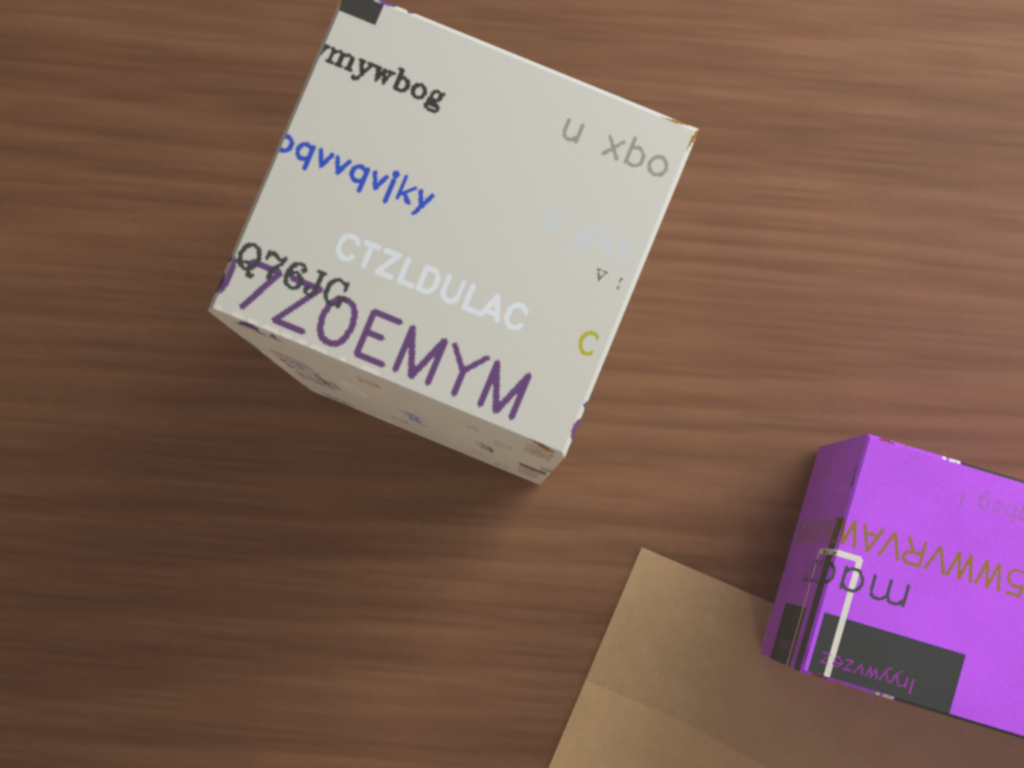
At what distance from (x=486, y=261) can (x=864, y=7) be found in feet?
0.853

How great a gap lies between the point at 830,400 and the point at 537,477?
0.342 ft

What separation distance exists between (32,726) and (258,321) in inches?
9.73

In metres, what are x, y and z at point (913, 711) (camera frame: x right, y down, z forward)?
(0.117, 0.095, 0.575)

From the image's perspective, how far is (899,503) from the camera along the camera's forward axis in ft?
1.648

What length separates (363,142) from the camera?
37.5cm

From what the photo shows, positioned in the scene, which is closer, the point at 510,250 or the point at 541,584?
the point at 510,250

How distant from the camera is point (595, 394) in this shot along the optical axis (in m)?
0.582

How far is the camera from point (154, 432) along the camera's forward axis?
0.580 m

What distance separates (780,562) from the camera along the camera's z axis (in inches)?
22.78

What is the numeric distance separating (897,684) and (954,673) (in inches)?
0.58

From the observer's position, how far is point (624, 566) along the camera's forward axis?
0.578m

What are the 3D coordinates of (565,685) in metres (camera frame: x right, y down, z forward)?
(0.016, 0.088, 0.576)

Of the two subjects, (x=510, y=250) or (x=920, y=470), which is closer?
(x=510, y=250)

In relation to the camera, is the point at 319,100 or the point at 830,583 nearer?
the point at 319,100

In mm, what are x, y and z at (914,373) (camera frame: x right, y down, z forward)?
(119, -3, 583)

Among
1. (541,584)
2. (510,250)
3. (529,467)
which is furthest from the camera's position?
(541,584)

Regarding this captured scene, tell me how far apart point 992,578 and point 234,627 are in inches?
8.54

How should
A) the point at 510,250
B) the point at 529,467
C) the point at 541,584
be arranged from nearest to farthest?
the point at 510,250 → the point at 529,467 → the point at 541,584

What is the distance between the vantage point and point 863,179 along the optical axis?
587 millimetres

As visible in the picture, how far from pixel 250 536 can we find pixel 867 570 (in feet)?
0.602

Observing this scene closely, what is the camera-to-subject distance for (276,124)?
0.587 metres

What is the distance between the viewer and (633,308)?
1.916ft
